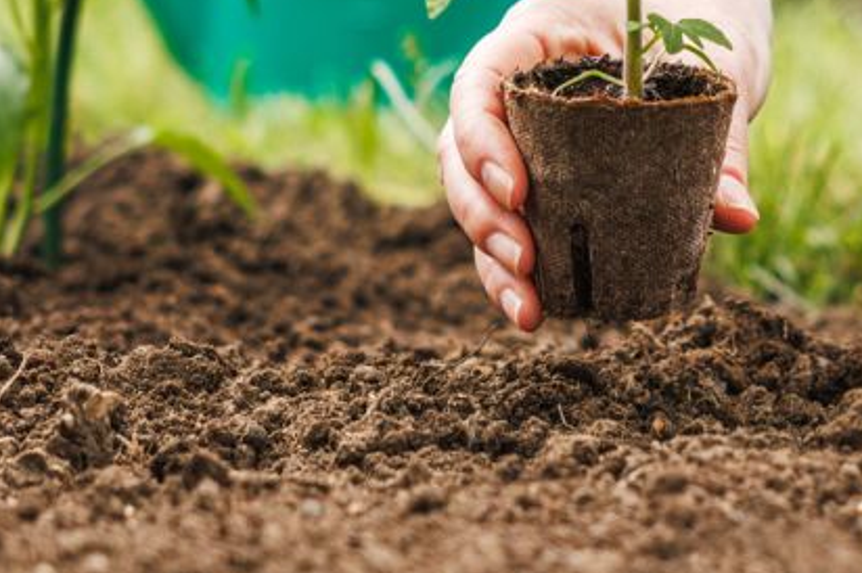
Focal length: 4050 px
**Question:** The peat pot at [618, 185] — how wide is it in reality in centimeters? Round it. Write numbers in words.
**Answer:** Seven centimetres

